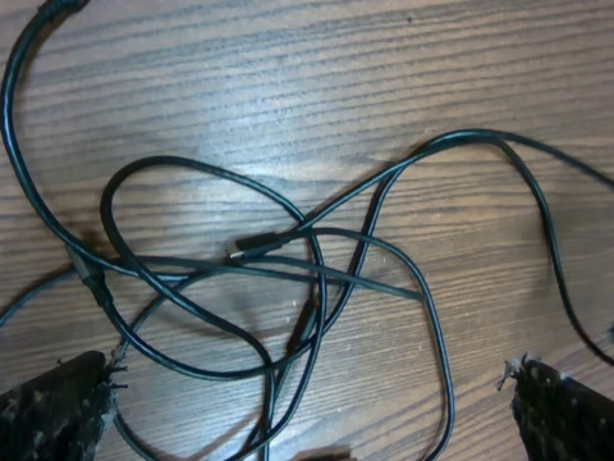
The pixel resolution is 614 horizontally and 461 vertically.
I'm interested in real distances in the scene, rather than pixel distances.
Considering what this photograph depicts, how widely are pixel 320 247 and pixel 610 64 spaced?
271mm

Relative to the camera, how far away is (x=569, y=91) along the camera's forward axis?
30.1 cm

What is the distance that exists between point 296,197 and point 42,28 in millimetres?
151

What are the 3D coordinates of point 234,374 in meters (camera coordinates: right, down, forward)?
(-0.042, 0.084, 0.243)

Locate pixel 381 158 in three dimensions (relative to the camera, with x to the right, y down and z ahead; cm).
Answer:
(4.7, -4.6, 26.2)

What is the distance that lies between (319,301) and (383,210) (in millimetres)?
71

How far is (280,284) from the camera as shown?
0.823 feet

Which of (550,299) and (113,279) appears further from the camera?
(550,299)

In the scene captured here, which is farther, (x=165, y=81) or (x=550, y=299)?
(x=550, y=299)

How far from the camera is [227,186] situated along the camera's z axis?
0.236 metres

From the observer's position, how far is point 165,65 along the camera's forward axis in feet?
0.722

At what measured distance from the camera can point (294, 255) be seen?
0.826ft

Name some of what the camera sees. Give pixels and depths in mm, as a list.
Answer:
- crossing (307, 231): 248 mm

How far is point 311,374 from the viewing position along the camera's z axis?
26.3cm

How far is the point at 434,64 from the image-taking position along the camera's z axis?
0.874 feet

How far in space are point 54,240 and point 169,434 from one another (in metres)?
0.126

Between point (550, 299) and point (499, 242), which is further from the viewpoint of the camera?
point (550, 299)

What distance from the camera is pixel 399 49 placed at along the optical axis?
0.258 metres
